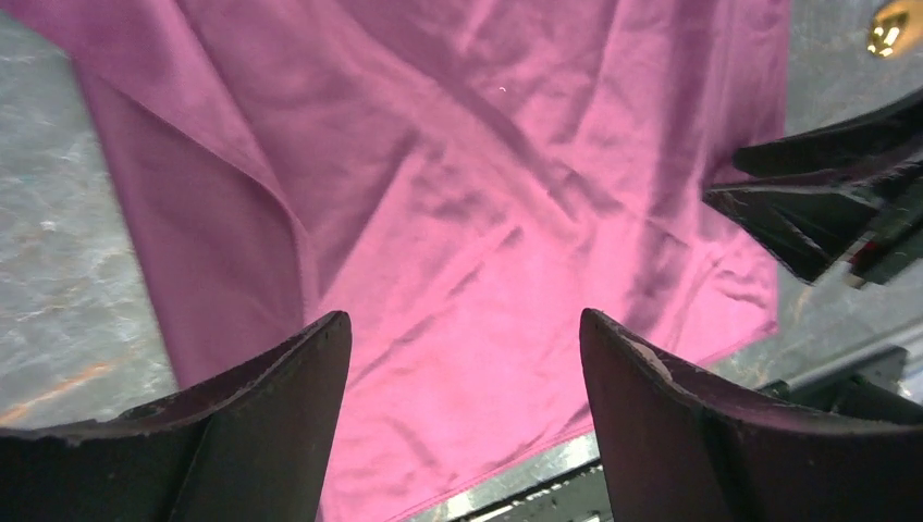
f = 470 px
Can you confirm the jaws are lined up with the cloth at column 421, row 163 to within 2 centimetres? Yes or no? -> no
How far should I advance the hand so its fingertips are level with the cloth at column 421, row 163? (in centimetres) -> 10.8 centimetres
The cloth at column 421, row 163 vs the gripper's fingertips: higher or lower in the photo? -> higher
